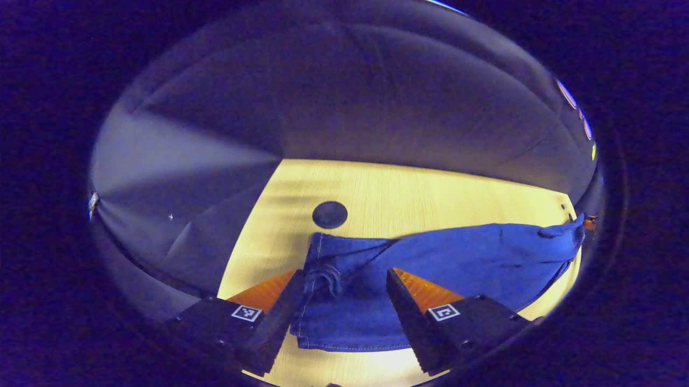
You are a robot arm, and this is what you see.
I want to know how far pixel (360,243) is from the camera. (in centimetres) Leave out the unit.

23.2

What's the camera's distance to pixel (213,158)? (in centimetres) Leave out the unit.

27.9

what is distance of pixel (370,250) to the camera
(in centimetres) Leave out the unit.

22.6

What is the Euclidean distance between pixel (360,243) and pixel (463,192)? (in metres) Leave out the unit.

0.241

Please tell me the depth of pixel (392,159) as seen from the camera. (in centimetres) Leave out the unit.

31.3

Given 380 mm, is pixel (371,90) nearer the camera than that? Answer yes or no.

yes

